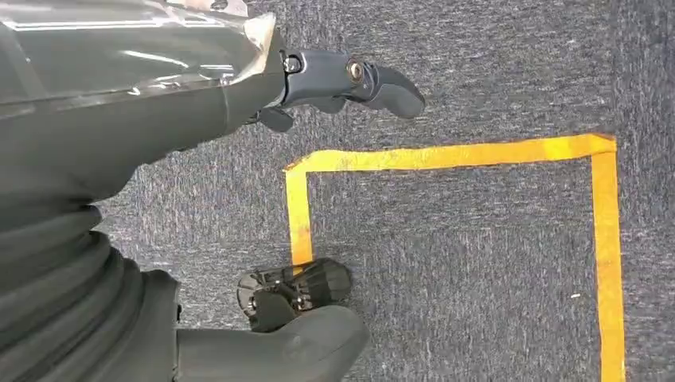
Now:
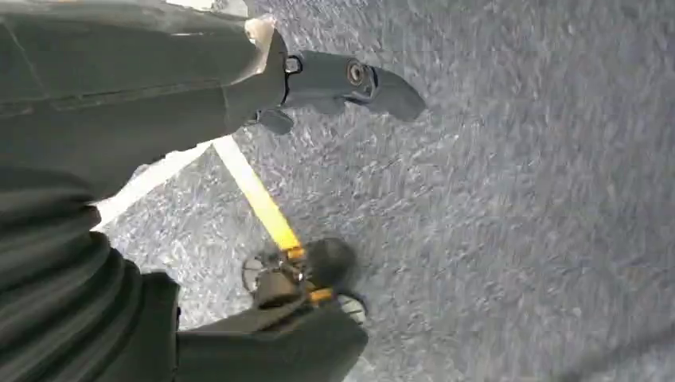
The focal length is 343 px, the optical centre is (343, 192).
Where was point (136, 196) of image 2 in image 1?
hidden
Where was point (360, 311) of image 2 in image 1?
hidden
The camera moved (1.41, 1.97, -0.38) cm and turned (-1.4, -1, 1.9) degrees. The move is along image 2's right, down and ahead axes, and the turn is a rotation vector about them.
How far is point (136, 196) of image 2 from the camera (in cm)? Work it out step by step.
Match in image 1: hidden, so can't triangulate
Depth by eye ≈ 58.4 cm
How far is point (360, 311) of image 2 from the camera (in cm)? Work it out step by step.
Match in image 1: hidden, so can't triangulate
Depth by eye ≈ 55.7 cm
